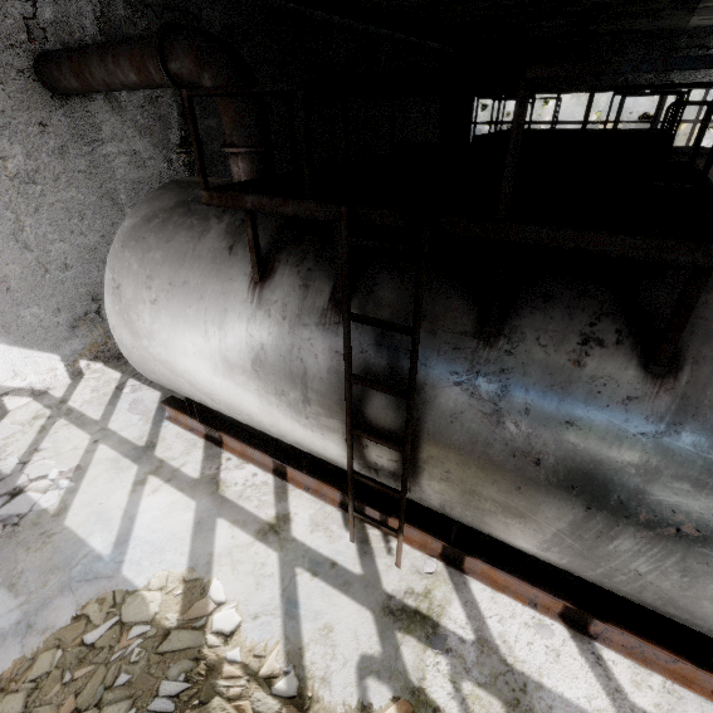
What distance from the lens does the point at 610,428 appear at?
2802 millimetres

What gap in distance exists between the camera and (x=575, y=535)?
317cm

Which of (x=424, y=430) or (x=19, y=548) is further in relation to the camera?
(x=19, y=548)

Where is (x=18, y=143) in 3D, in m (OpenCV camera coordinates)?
(-5.48, -3.44, 6.43)

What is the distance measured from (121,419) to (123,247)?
3.26 metres

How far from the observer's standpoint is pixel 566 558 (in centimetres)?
346

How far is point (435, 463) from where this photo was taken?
3.58 meters

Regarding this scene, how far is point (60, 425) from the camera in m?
6.89

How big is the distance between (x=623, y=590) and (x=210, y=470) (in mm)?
5140

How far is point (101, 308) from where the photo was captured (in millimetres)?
8236

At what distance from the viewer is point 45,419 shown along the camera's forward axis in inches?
277

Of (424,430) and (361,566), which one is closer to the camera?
(424,430)

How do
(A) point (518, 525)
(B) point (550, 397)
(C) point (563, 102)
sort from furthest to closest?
(C) point (563, 102), (A) point (518, 525), (B) point (550, 397)

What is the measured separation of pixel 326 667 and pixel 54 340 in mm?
7461

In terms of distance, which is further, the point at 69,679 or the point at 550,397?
the point at 69,679

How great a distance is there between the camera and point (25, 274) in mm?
6964

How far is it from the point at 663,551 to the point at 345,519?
3.43 meters

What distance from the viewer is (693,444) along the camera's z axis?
2.60 metres

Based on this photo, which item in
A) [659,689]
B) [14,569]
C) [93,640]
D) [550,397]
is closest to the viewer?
[550,397]

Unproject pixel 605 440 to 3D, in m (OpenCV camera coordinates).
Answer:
(1.72, 0.58, 2.82)

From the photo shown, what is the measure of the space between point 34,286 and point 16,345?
111 centimetres

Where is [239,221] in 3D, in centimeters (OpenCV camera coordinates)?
(-137, -157, 470)

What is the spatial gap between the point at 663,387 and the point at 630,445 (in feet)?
1.42
